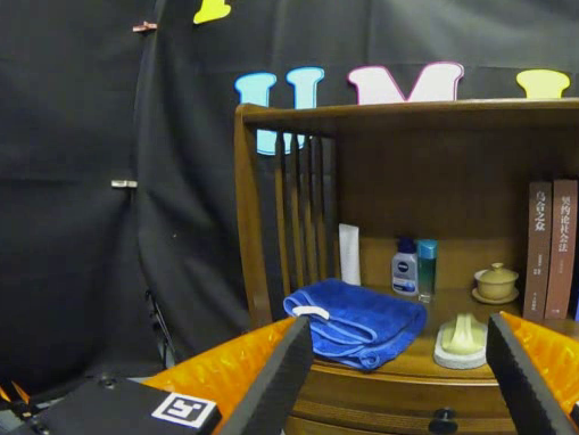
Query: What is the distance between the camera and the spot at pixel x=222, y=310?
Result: 144.4 cm
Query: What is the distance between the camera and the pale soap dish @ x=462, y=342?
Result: 42.8 cm
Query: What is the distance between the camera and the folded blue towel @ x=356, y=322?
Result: 49.8 cm
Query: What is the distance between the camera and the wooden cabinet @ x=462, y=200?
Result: 67.2 cm
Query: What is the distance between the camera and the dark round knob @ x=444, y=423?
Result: 38.9 cm
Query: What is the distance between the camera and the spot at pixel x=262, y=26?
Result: 120.0 cm
